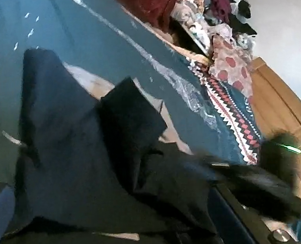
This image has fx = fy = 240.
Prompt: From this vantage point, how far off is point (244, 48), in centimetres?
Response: 175.0cm.

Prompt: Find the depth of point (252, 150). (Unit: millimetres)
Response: 1011mm.

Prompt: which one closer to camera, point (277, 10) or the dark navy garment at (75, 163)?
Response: The dark navy garment at (75, 163).

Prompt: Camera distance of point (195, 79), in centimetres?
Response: 126.4cm.

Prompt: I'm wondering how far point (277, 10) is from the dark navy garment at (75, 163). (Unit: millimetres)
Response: 2257mm.

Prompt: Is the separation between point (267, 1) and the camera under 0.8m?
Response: No.

